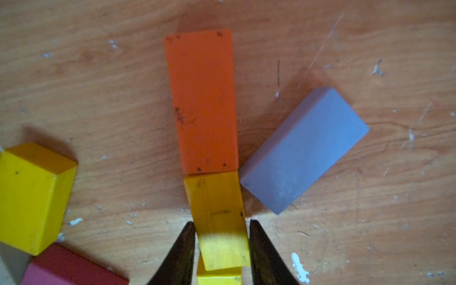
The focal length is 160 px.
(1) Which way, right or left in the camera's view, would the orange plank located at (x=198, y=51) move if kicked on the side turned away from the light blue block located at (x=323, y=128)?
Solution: Right.
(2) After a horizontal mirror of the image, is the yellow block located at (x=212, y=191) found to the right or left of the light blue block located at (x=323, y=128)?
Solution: Right.
